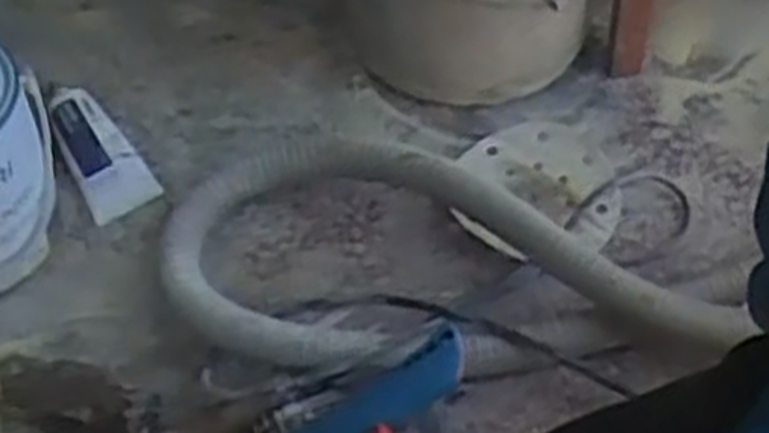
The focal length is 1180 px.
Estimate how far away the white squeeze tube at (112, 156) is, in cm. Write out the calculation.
Edges: (60, 87), (124, 216)
Physical size ≈ 12.2 cm
Apparent size = √((124 − 60)² + (216 − 87)²) = 144 px
Distance from the camera = focal length × physical size ÷ apparent size = 1180 × 12.2 ÷ 144 = 100.0 cm
